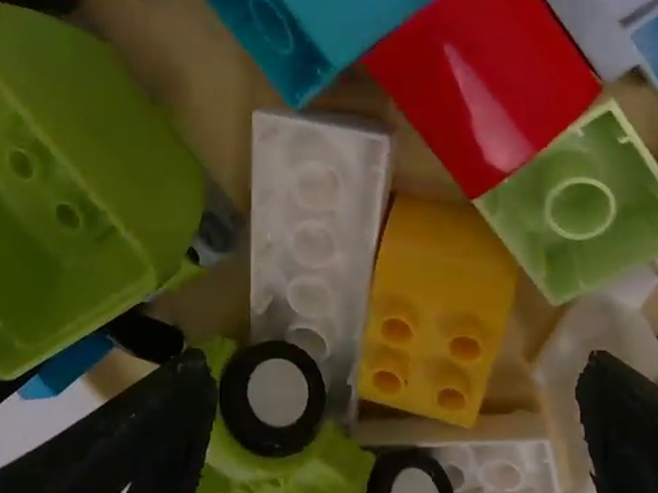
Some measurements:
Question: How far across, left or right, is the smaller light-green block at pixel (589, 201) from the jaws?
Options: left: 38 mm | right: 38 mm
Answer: right: 38 mm

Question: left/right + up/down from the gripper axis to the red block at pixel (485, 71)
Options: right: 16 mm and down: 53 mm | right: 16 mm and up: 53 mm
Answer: right: 16 mm and up: 53 mm

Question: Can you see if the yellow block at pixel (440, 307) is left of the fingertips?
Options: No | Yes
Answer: No

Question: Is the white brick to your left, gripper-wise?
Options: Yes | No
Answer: Yes

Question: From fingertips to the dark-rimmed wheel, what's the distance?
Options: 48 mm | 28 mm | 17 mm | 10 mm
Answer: 48 mm

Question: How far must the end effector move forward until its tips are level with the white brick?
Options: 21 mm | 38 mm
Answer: 38 mm

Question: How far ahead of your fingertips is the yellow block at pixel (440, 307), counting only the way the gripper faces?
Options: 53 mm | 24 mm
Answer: 24 mm

